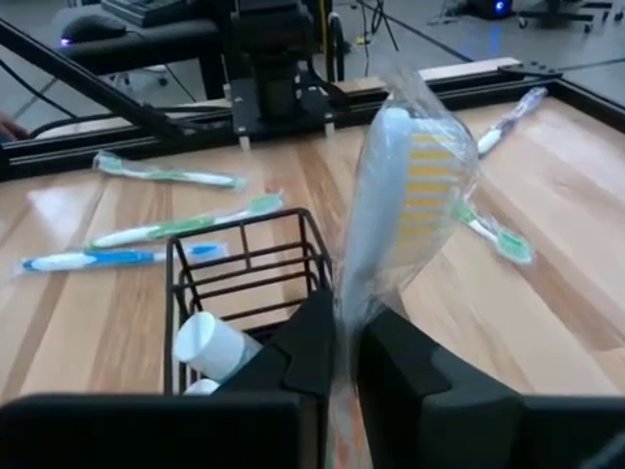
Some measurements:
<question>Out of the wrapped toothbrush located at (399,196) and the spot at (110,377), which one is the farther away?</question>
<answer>The spot at (110,377)</answer>
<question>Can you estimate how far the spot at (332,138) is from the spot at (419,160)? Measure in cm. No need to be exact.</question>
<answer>46cm</answer>
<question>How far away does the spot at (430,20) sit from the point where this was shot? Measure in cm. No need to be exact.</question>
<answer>446cm</answer>
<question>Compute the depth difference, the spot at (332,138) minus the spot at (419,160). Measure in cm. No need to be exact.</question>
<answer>45cm</answer>
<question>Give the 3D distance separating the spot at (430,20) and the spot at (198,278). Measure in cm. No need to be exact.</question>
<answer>489cm</answer>
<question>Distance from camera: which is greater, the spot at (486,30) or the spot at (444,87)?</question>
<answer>The spot at (486,30)</answer>
